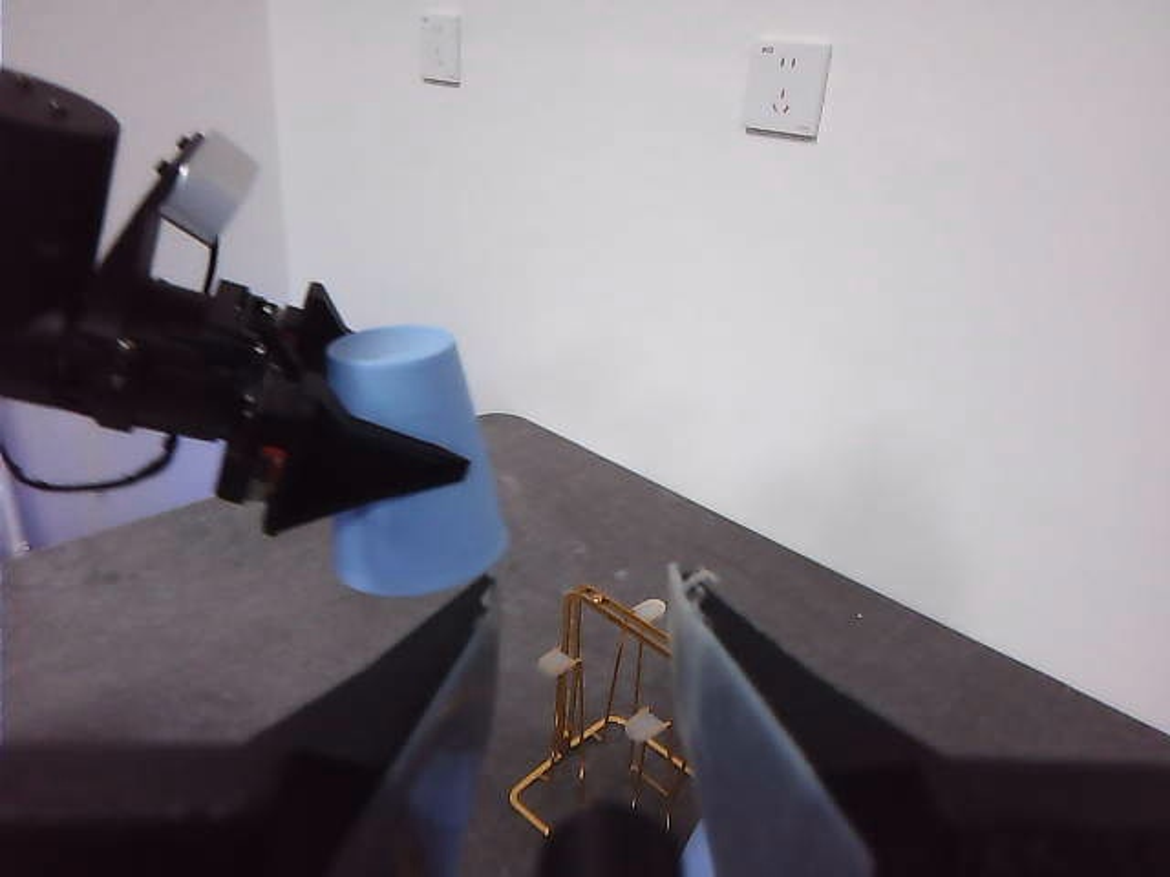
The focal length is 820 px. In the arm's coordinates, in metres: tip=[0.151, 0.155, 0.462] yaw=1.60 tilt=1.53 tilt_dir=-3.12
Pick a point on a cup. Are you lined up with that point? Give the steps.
Cup: at (425, 538)
Spot straight below the gripper: below the picture
Gap right in the picture ≈ -0.060 m
Gap up in the picture ≈ 0.200 m
Picture right, in the arm's axes = (cos(yaw), sin(yaw)) = (cos(1.60), sin(1.60)) = (-0.029, 1.000)
Picture up, in the arm's axes = (-sin(yaw), cos(yaw)) = (-1.000, -0.029)
Move = gap right · picture right + gap up · picture up = -0.060 · (-0.029, 1.000) + 0.200 · (-1.000, -0.029) = (-0.198, -0.066) m
Goal = tip + move = (0.151, 0.155) + (-0.198, -0.066) = (-0.047, 0.089) m
Distance to move = √((-0.198)² + (-0.066)²) = 0.209 m
Lined up (within 0.02 m)? 0.209 ≥ 0.02, so no
